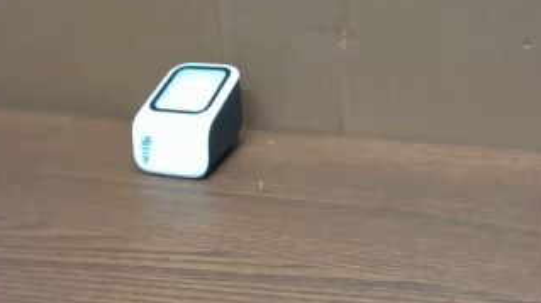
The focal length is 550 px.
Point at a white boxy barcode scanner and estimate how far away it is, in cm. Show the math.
Location: (187, 126)
Endpoints: (134, 120), (241, 120)
Span in pixels = 241 − 134 = 107 px
Physical span ≈ 11.5 cm
Distance from the camera = focal length × physical span / span in pixels = 550 × 11.5 / 107 = 59.1 cm
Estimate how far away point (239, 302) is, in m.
0.40
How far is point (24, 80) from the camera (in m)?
0.82
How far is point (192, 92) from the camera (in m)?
0.60
